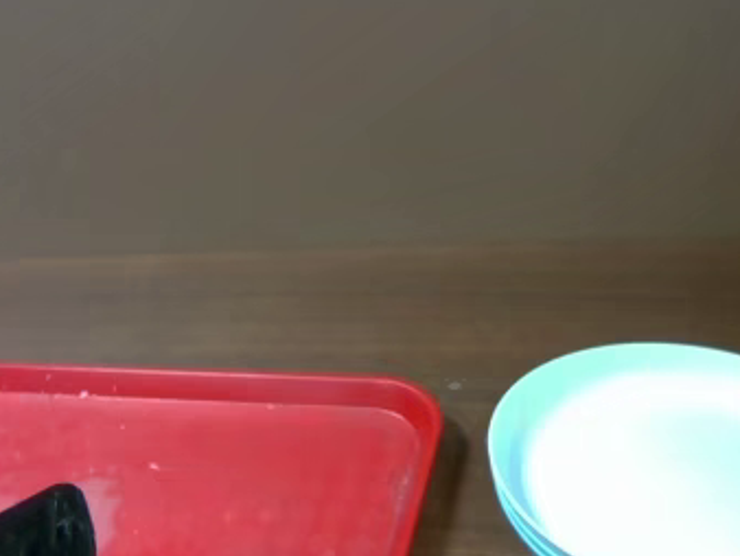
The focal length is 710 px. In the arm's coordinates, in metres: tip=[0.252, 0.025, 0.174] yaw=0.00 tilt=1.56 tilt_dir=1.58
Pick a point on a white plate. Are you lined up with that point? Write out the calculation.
White plate: pixel (655, 438)
Where the gripper would land if it went straight down: below the image
Offset right in the image ~ 0.097 m
Offset up in the image ~ 0.225 m
Image right, in the arm's axes = (cos(yaw), sin(yaw)) = (cos(0.00), sin(0.00)) = (1.000, 0.000)
Image up, in the arm's axes = (-sin(yaw), cos(yaw)) = (0.000, 1.000)
Move = offset right * image right + offset up * image up = 0.097 * (1.000, 0.000) + 0.225 * (0.000, 1.000) = (0.097, 0.225) m
New position = tip + move = (0.252, 0.025) + (0.097, 0.225) = (0.349, 0.250) m
Length of the move = sqrt(0.097**2 + 0.225**2) = 0.245 m
Lined up (within 0.02 m)? 0.245 >= 0.02, so no
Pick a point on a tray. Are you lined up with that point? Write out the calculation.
Tray: pixel (248, 471)
Where the gripper would land if it went straight down: below the image
Offset right in the image ~ -0.120 m
Offset up in the image ~ 0.227 m
Image right, in the arm's axes = (cos(yaw), sin(yaw)) = (cos(0.00), sin(0.00)) = (1.000, 0.000)
Image up, in the arm's axes = (-sin(yaw), cos(yaw)) = (0.000, 1.000)
Move = offset right * image right + offset up * image up = -0.120 * (1.000, 0.000) + 0.227 * (0.000, 1.000) = (-0.120, 0.227) m
New position = tip + move = (0.252, 0.025) + (-0.120, 0.227) = (0.132, 0.252) m
Length of the move = sqrt((-0.120)**2 + 0.227**2) = 0.257 m
Lined up (within 0.02 m)? 0.257 >= 0.02, so no
